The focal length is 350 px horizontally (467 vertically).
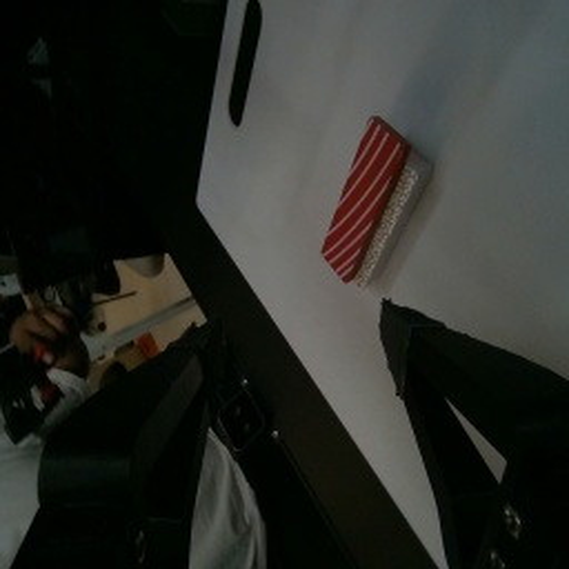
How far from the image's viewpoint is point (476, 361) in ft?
0.303

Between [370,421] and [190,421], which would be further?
[370,421]

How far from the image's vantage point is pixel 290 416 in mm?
373

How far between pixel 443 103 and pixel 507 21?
4.1 cm

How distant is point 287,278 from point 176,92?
220 millimetres

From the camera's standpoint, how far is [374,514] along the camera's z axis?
1.028 ft

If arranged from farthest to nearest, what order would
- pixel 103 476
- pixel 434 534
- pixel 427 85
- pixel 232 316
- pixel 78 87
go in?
pixel 78 87 → pixel 232 316 → pixel 434 534 → pixel 427 85 → pixel 103 476

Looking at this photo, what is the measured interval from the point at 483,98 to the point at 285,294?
0.202 metres

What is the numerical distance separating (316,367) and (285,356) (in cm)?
4.3

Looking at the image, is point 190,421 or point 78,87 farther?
point 78,87

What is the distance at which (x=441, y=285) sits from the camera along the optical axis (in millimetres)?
228

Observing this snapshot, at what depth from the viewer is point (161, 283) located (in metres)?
1.860

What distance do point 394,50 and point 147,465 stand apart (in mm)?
222

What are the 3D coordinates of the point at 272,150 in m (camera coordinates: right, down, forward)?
(-0.012, -0.089, 0.311)

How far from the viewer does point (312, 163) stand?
0.282 metres

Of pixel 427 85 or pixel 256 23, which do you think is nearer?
pixel 427 85

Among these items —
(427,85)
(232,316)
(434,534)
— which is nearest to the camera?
(427,85)

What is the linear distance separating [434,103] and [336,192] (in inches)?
3.36

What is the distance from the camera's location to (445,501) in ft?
0.335

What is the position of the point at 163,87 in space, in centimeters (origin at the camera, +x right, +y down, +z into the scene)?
(-14.9, -17.8, 42.1)

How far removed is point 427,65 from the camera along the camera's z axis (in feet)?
0.676

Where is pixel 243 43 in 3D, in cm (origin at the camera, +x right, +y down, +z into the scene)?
(-3.8, -16.0, 31.0)

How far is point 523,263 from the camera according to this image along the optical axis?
0.192 m
